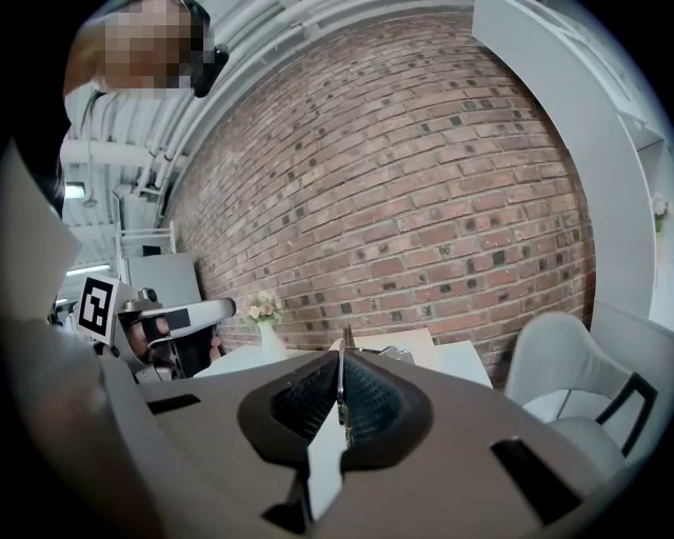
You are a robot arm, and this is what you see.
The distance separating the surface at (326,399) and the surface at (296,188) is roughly 712 mm.
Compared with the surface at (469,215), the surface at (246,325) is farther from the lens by 502 mm.
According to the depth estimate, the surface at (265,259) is 747 mm from the camera.
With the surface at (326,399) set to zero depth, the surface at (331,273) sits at 520 mm.
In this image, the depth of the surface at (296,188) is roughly 626 mm.
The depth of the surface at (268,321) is 599 mm.
